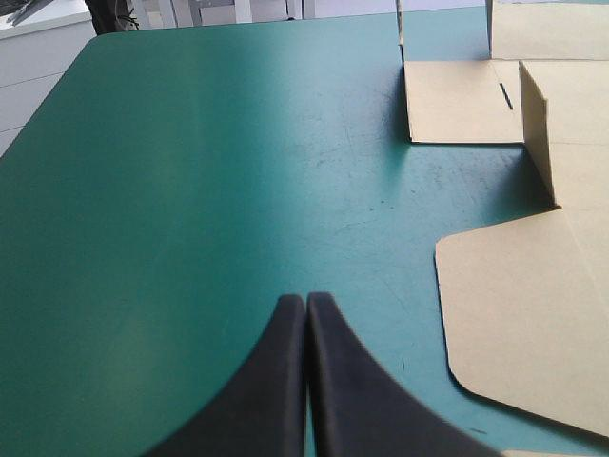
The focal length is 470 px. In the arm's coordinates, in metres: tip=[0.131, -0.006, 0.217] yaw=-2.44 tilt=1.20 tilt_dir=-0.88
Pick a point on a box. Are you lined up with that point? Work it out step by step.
Box: pixel (519, 324)
Spot straight below the gripper: below the image
Offset right in the image: about 0.139 m
Offset up in the image: about 0.101 m
Image right, in the arm's axes = (cos(yaw), sin(yaw)) = (cos(-2.44), sin(-2.44)) = (-0.764, -0.645)
Image up, in the arm's axes = (-sin(yaw), cos(yaw)) = (0.645, -0.764)
Move = offset right * image right + offset up * image up = 0.139 * (-0.764, -0.645) + 0.101 * (0.645, -0.764) = (-0.041, -0.167) m
Goal = tip + move = (0.131, -0.006) + (-0.041, -0.167) = (0.090, -0.173) m
Length of the move = sqrt((-0.041)^2 + (-0.167)^2) = 0.172 m
Lined up (within 0.02 m)? 0.172 >= 0.02, so no
